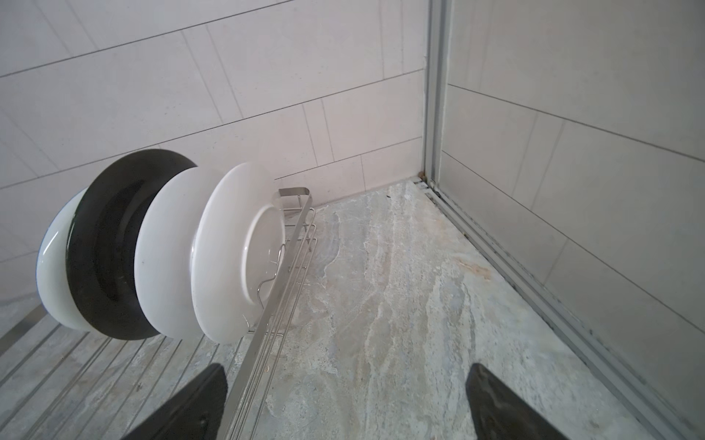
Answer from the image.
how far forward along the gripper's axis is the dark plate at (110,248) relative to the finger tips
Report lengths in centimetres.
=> 16.4 centimetres
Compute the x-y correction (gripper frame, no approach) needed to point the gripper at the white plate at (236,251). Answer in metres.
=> left: 0.099 metres, down: 0.034 metres
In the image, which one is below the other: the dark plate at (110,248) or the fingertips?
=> the fingertips
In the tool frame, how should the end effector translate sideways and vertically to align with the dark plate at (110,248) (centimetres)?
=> left: 23.2 centimetres, down: 3.6 centimetres
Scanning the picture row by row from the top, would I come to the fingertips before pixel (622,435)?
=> yes
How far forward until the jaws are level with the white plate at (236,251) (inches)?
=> 6.0 inches
